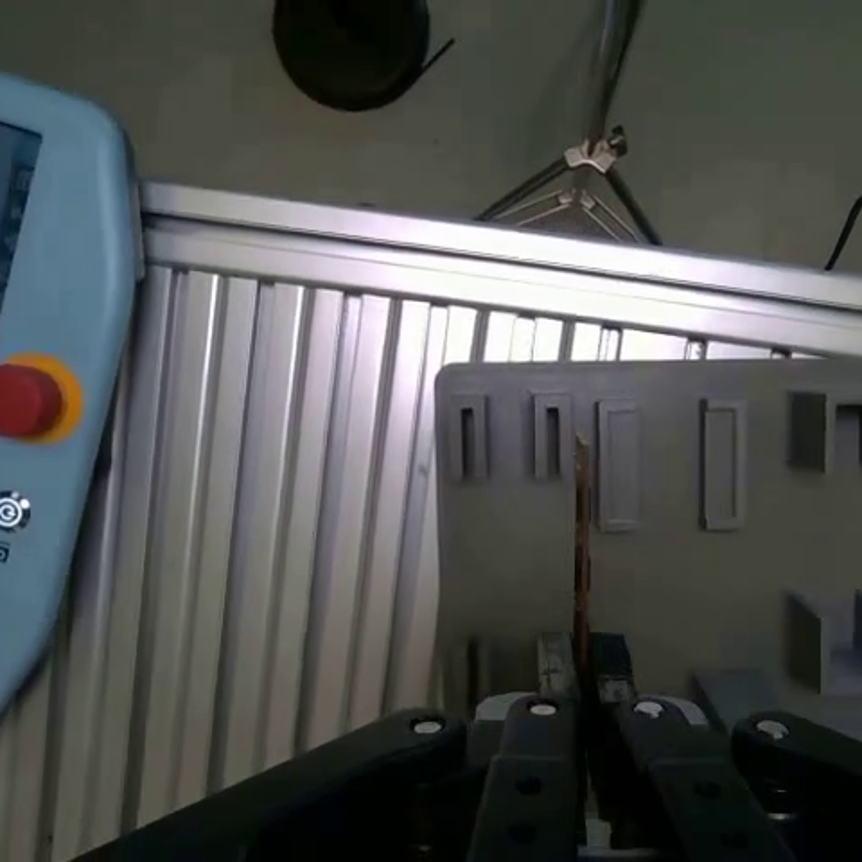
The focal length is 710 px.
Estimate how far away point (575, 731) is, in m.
0.11
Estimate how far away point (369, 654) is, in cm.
33.5
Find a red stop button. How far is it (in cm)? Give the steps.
Position in the image: (13, 399)
Edge pixels: (16, 365), (16, 437)
Span in pixels = 437 - 365 = 72 px
Physical span ≈ 2.8 cm
Distance from the camera = focal length * physical span / span in pixels = 710 * 2.8 / 72 = 27.6 cm
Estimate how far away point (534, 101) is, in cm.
109.1
